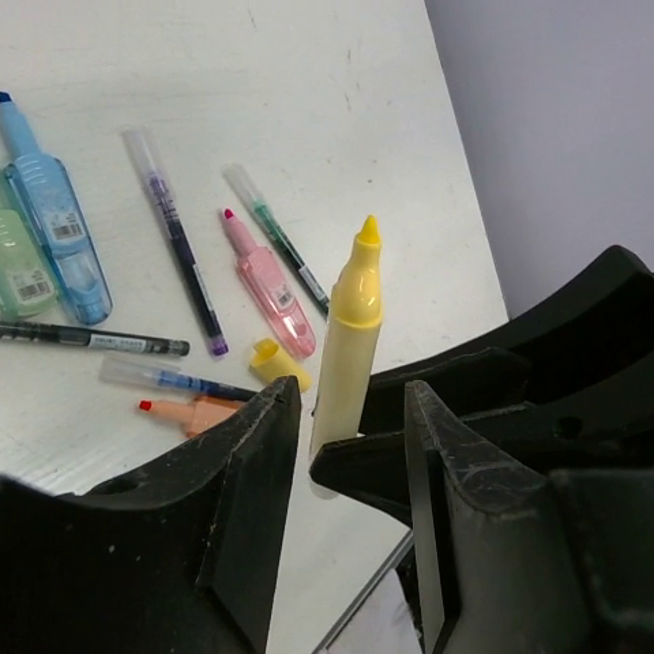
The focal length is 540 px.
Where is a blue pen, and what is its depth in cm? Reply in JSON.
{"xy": [36, 176], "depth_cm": 25.4}
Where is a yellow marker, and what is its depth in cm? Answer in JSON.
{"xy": [357, 300], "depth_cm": 14.1}
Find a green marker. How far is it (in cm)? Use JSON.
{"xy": [18, 273], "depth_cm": 24.6}
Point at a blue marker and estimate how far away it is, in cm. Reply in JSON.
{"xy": [117, 368], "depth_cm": 28.9}
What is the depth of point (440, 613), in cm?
7.5
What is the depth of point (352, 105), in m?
0.462
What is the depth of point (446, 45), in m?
0.625
